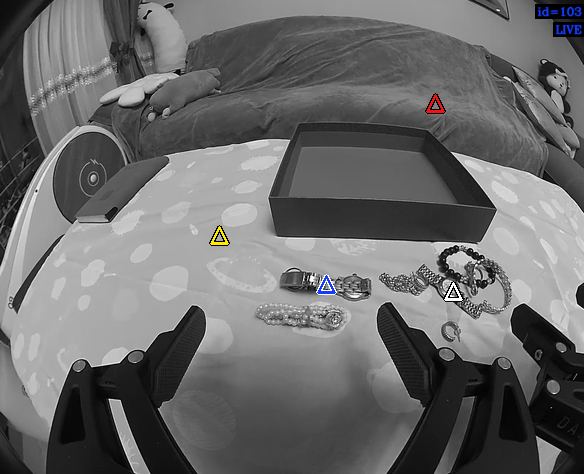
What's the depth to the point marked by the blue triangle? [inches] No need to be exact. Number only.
7
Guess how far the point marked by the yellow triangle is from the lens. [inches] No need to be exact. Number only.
10
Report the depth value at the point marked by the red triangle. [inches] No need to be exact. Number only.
29
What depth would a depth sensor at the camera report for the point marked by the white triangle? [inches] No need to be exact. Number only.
6
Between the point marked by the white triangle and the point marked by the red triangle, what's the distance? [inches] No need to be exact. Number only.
38
